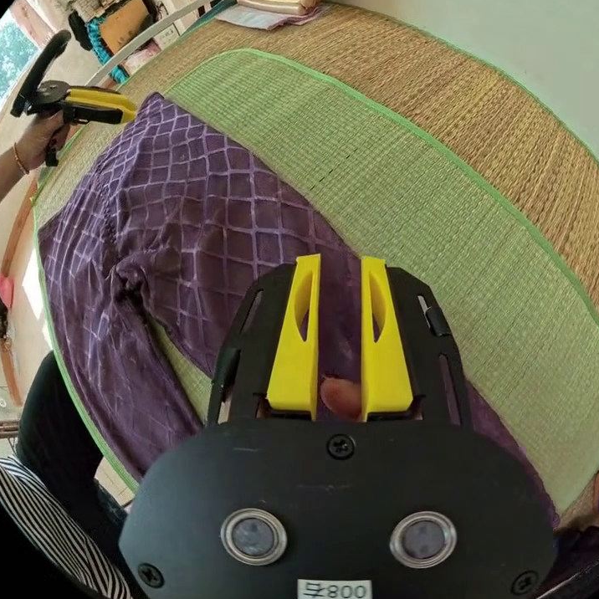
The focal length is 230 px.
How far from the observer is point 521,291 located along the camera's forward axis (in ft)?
0.530

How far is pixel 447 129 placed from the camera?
18.2cm

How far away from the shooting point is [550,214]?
0.151 metres

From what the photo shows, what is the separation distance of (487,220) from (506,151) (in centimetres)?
11.0

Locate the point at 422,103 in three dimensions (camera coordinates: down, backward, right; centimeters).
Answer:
(-23.2, -18.9, 13.9)

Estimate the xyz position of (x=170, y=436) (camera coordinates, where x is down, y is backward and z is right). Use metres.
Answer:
(0.145, -0.211, -0.140)

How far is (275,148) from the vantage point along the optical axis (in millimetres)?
223

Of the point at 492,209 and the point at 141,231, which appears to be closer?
the point at 492,209

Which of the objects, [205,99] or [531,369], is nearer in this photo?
[531,369]

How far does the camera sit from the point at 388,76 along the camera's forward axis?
200 mm

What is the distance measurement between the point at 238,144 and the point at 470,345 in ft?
1.034

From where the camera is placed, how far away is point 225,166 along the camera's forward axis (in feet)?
0.732

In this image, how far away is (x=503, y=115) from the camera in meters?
0.162

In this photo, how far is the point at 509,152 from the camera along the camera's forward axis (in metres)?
0.163

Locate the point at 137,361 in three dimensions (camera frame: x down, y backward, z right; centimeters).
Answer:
(7.1, -22.6, -17.8)

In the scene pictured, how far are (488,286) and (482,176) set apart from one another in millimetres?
121

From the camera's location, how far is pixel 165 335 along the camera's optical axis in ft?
0.773

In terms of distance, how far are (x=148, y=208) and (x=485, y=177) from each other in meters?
0.389

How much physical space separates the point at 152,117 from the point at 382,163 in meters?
0.364

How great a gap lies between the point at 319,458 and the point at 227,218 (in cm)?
21.5
